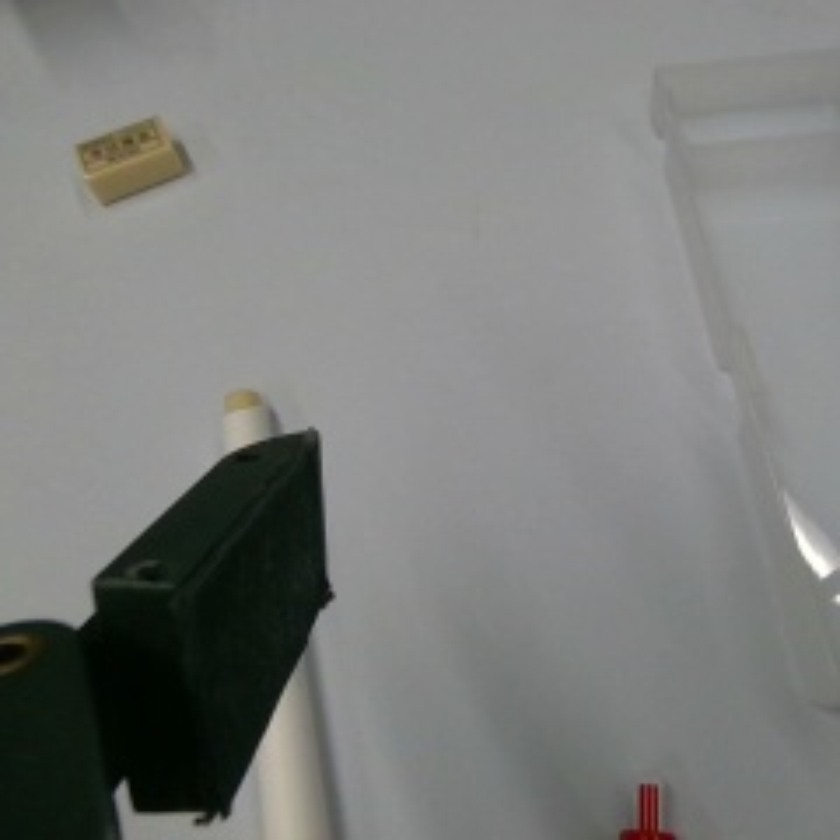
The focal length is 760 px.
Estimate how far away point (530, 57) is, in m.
0.305
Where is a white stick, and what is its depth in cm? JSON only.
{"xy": [288, 768], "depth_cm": 17.1}
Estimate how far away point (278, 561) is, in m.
0.083
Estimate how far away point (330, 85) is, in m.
0.303
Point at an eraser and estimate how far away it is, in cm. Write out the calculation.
Location: (127, 159)
Edges: (87, 176), (172, 144)
Size in pixels = sqrt((172 - 87)**2 + (176 - 144)**2) = 91 px
True size ~ 3.1 cm
Depth = focal length * true size / size in pixels = 760 * 3.1 / 91 = 25.9 cm
